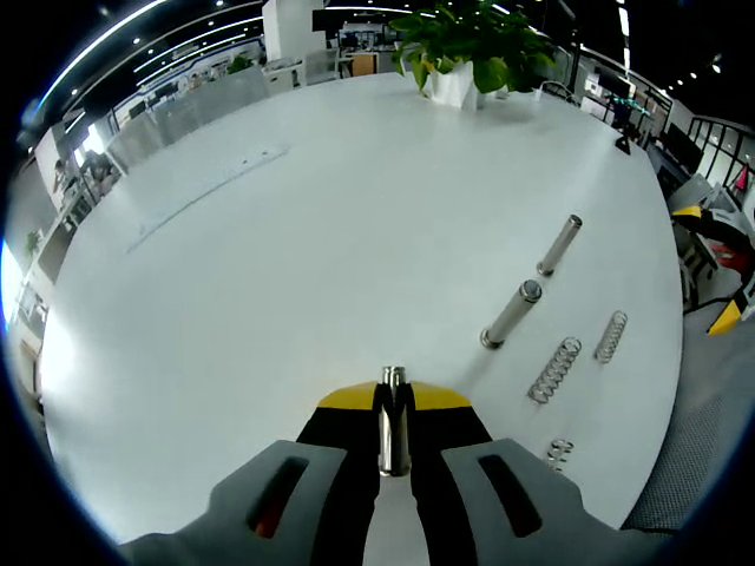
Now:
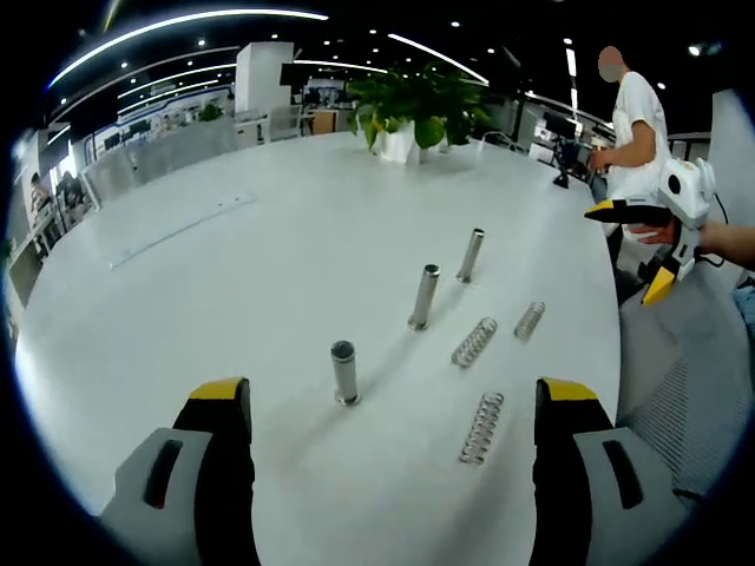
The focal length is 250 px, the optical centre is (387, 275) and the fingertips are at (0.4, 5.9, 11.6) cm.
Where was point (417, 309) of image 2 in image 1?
[495, 326]
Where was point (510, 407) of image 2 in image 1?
[577, 456]
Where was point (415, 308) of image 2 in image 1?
[494, 324]
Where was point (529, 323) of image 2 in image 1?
[611, 343]
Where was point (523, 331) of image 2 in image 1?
[604, 354]
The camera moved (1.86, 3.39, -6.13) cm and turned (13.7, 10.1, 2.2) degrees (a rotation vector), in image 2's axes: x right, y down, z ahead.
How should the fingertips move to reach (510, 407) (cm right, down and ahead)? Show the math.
Match in image 1: (577, 456)
Lens distortion: too large to triangulate
Depth by eye: about 14.8 cm
Right of the camera: about 9.0 cm
Down from the camera: about 9.7 cm
From the fingertips = (right, down, depth) - fingertips = (9.0, 9.7, 14.8) - (0.4, 5.9, 11.6) = (8.6, 3.8, 3.2) cm
Is that point where the fingertips would close? no
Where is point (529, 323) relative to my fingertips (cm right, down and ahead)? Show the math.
Match in image 1: (611, 343)
Lens distortion: too large to triangulate
Depth by eye: about 20.3 cm
Right of the camera: about 13.2 cm
Down from the camera: about 4.5 cm
From the fingertips = (right, down, depth) - fingertips = (13.2, 4.5, 20.3) - (0.4, 5.9, 11.6) = (12.8, -1.4, 8.7) cm
Is that point where the fingertips would close? no
